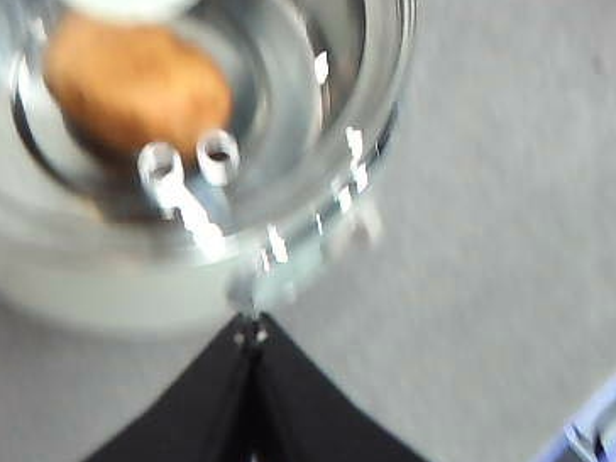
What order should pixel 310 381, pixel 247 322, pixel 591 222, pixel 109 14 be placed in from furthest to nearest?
pixel 591 222, pixel 109 14, pixel 247 322, pixel 310 381

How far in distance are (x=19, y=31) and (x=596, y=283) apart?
34.8cm

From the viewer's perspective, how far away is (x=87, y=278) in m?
0.282

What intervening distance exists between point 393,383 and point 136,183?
0.174m

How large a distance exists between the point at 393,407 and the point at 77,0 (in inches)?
10.36

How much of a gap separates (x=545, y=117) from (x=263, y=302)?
21.9cm

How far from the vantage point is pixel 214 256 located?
28.6 centimetres

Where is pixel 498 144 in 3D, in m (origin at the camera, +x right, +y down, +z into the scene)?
(0.115, -0.053, 0.476)

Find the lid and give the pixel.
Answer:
(122,31)

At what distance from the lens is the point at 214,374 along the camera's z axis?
10.6 centimetres

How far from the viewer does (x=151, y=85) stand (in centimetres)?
34.8

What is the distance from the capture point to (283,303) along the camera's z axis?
0.426 m

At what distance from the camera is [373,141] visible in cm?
31.2

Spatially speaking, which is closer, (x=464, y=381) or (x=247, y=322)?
(x=247, y=322)

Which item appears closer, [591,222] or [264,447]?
[264,447]

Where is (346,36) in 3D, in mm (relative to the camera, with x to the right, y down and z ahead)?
(19, -95, 371)

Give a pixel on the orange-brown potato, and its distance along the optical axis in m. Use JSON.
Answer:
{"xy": [139, 85], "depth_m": 0.347}

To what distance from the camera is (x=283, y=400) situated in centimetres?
9.9

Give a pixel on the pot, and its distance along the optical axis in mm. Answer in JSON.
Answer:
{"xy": [105, 268], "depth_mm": 278}

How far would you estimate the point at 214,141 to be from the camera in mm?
317
